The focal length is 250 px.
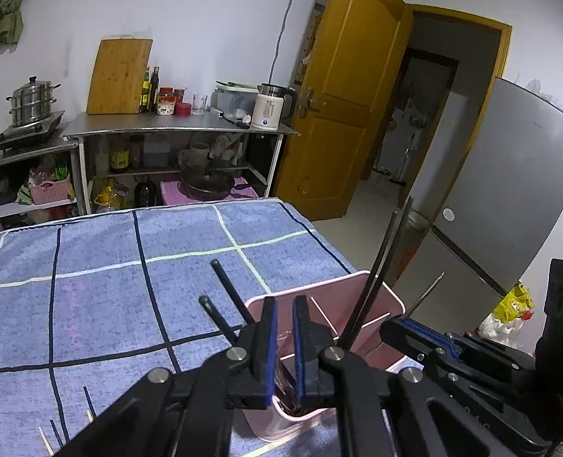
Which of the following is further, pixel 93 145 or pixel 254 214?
pixel 93 145

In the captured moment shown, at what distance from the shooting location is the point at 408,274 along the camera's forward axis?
112.7 centimetres

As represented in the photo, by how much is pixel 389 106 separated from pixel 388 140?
0.521 metres

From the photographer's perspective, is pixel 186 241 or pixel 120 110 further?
pixel 120 110

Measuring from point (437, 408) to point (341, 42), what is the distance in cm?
163.6

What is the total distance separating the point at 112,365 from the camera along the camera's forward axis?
21.0 centimetres

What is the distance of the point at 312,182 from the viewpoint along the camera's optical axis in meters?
1.745

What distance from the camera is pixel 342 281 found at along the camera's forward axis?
9.22 inches

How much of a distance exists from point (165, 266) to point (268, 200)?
1.043 ft

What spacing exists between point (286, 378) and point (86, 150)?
1.205 m

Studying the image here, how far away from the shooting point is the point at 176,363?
0.242 m

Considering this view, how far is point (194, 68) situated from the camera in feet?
3.923

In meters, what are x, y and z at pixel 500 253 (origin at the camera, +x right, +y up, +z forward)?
(0.875, -0.089, 0.733)

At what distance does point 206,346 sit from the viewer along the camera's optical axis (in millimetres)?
273

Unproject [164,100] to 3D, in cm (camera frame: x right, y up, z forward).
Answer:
(-63.3, 70.1, 115.4)

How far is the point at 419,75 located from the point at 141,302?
12.075 feet

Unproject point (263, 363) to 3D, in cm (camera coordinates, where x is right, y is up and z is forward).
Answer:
(-0.6, -4.3, 7.3)

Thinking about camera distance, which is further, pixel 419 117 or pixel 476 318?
pixel 419 117

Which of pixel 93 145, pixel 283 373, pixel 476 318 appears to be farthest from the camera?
pixel 93 145

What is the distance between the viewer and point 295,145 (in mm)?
1472

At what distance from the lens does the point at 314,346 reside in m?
0.080

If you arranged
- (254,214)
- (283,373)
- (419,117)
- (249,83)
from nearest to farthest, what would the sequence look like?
(283,373), (254,214), (249,83), (419,117)

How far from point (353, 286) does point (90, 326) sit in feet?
1.060
